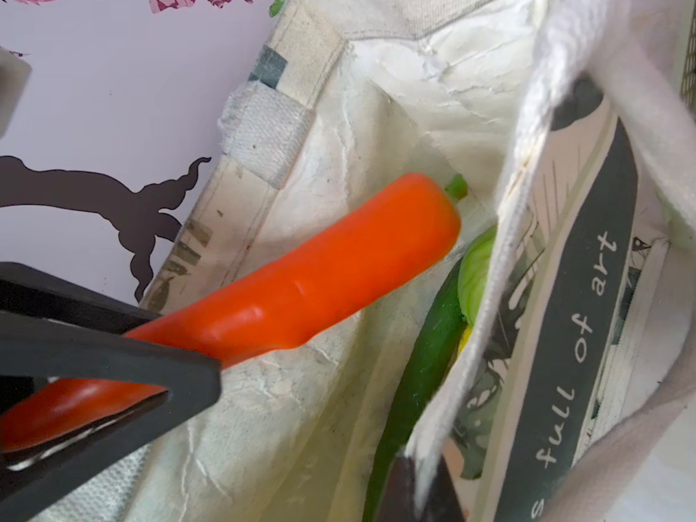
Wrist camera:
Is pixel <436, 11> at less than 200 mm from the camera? Yes.
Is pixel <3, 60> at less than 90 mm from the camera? No.
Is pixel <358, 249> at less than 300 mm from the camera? Yes.
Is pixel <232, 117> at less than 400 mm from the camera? Yes.
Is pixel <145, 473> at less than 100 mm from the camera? No.
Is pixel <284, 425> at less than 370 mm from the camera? Yes.
